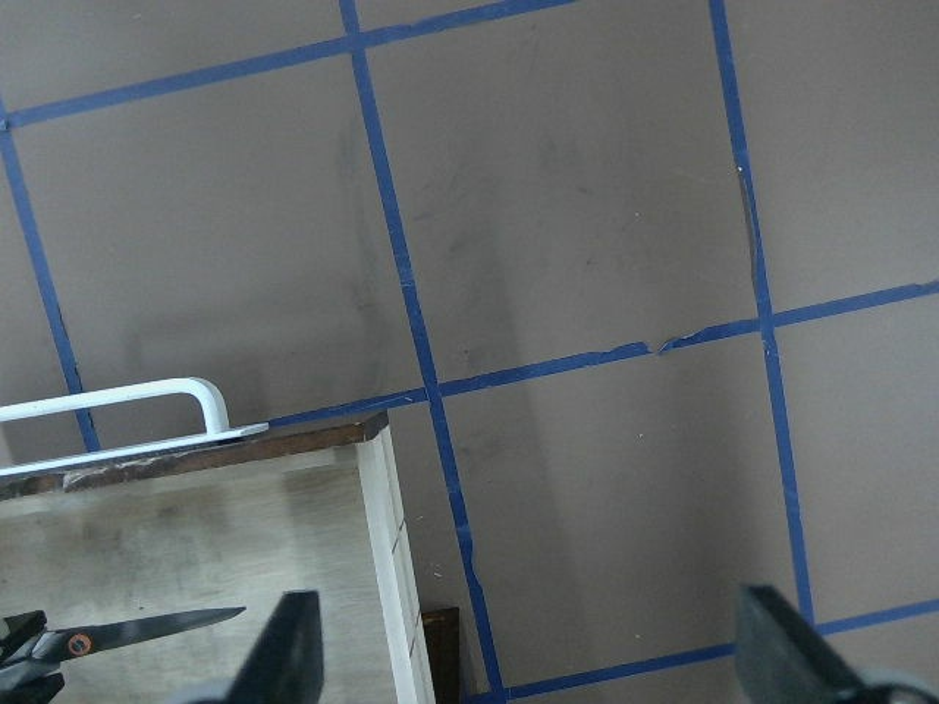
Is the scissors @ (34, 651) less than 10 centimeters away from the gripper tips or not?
No
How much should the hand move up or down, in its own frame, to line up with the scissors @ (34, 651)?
10.2 centimeters down
